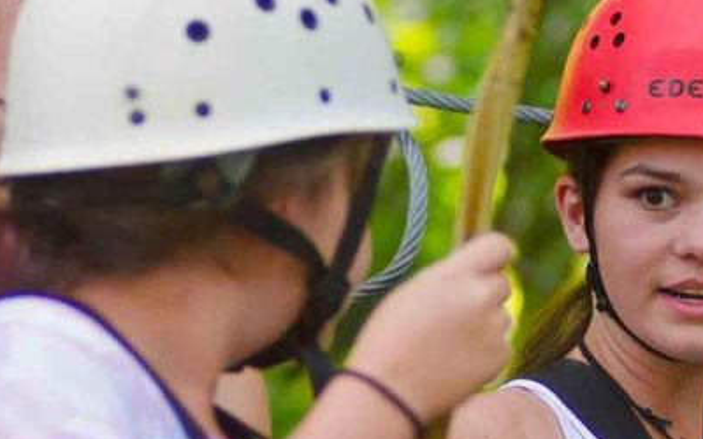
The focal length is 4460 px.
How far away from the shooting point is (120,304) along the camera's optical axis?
13.4 ft

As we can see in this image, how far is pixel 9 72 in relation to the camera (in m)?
4.26

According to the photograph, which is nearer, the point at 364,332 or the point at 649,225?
the point at 364,332

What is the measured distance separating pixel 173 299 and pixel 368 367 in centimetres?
37

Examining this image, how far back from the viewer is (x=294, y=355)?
4.40 meters

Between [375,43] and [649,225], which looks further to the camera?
[649,225]

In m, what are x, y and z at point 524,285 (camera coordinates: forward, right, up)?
(12.56, 0.49, -0.19)

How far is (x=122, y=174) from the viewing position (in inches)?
160

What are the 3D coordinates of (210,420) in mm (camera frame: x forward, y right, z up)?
(4183, -133, -189)

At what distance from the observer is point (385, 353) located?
382 cm

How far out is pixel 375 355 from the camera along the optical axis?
12.5ft

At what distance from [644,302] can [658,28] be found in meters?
0.45

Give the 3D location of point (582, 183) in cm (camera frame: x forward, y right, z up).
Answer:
(651, 34, 5)

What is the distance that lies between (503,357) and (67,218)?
445 mm

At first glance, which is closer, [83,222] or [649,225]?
[83,222]

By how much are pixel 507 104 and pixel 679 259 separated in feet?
7.39

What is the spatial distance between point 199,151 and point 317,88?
164 mm

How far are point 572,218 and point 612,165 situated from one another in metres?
0.22

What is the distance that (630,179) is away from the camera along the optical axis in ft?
20.7

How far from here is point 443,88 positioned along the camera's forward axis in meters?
17.7

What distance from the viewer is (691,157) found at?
629 centimetres
